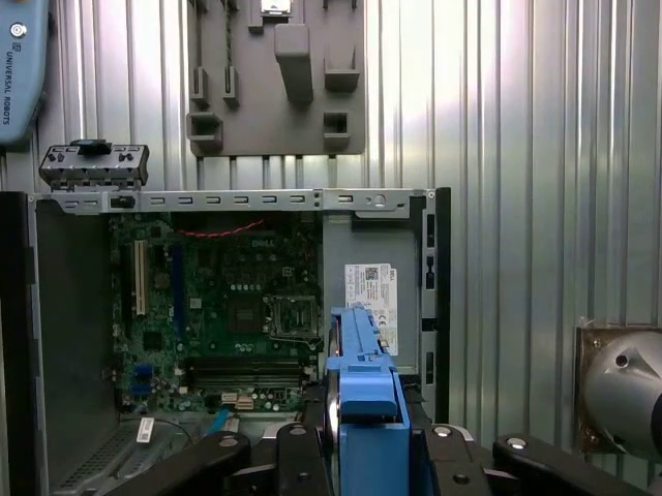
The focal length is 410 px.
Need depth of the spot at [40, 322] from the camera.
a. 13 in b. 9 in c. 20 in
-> a
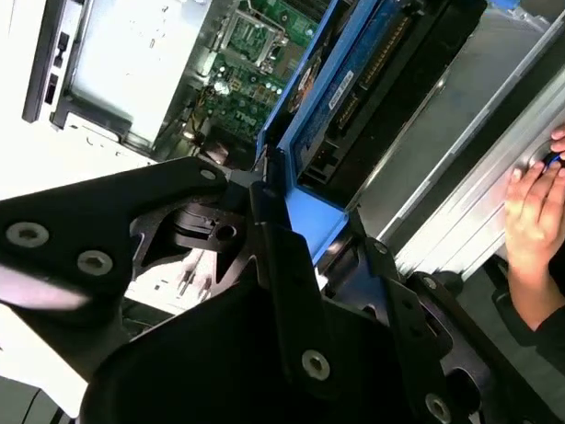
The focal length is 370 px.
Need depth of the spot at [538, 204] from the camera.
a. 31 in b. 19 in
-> b
